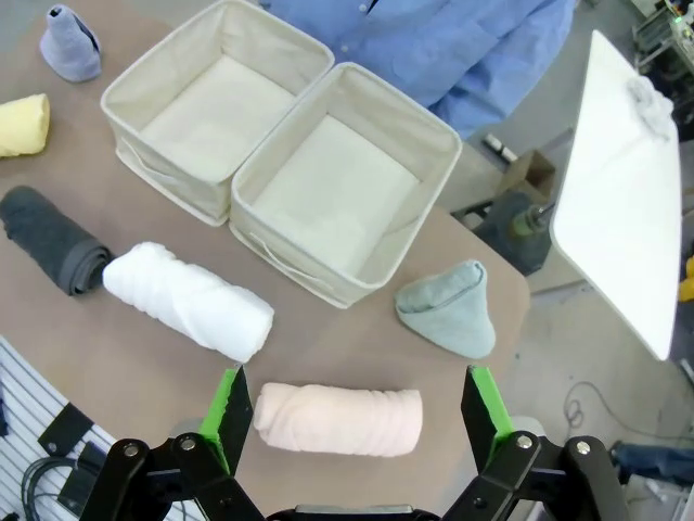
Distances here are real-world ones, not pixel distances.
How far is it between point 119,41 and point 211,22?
0.23 meters

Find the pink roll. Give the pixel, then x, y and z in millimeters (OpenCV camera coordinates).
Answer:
(337, 421), at (-13, 191, 471)

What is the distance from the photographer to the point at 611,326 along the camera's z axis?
2.00m

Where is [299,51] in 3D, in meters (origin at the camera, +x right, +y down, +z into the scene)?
(-0.075, -0.341, 0.550)

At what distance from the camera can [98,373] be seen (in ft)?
1.50

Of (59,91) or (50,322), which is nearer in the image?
(50,322)

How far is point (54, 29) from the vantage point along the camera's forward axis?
380 millimetres

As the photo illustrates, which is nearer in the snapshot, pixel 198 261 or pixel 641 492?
pixel 198 261

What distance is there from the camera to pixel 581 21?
2.87m

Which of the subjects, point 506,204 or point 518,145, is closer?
point 506,204

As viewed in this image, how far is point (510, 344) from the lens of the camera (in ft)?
2.17

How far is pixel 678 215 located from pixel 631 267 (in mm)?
506

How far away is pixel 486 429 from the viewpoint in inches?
4.19

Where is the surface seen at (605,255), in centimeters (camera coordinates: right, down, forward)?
(63.4, -3.4, 82.7)

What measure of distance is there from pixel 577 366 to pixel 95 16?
2.40 meters

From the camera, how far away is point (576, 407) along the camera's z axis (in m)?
1.78

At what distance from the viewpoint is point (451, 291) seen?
1.529 ft

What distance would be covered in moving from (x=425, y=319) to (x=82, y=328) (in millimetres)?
487
